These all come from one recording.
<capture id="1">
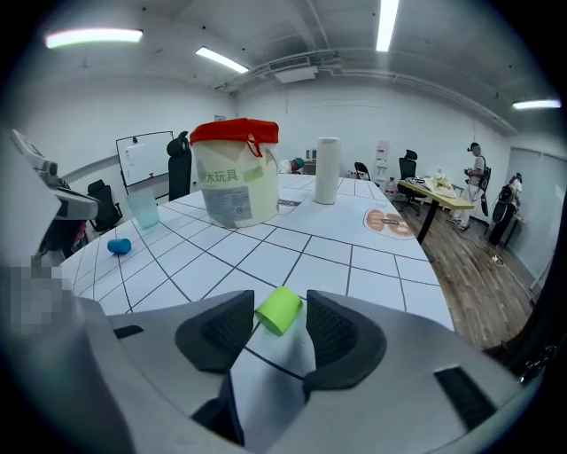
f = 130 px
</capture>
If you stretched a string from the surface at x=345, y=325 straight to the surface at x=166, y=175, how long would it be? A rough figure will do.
~12 ft

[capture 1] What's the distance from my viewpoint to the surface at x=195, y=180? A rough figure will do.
Depth: 10 ft.

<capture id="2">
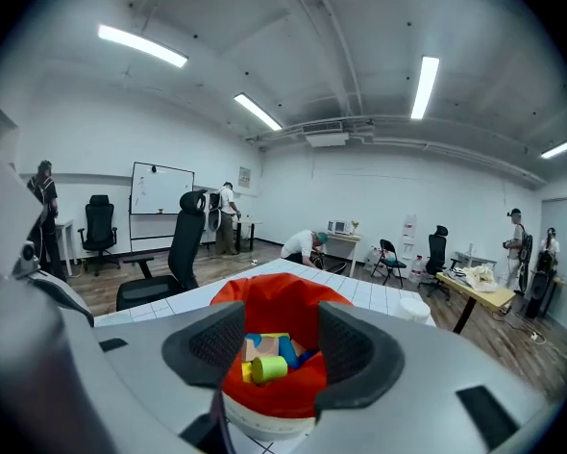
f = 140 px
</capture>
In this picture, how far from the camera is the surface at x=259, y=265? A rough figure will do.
Depth: 9 ft.

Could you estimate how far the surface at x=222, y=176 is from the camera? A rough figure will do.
It's about 11 ft away.

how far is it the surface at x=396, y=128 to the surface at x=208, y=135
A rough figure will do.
~14 ft

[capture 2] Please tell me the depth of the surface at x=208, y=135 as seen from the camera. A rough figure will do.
Maybe 10 ft.

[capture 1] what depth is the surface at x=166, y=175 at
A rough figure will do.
8 ft from the camera.

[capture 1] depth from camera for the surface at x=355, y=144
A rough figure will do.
The depth is 9 ft.

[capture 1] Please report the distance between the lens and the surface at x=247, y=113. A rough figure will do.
The camera is 11 ft from the surface at x=247, y=113.

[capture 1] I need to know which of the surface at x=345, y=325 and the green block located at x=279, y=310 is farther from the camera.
The green block located at x=279, y=310 lies farther out.

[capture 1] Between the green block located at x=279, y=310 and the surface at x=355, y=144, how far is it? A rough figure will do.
Somewhere around 12 ft.

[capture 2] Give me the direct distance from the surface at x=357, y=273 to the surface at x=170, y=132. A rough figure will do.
roughly 16 ft

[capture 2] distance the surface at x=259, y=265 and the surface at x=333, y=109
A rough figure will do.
Somewhere around 12 ft.

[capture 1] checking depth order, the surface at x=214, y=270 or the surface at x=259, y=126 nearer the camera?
The surface at x=214, y=270 is closer to the camera.

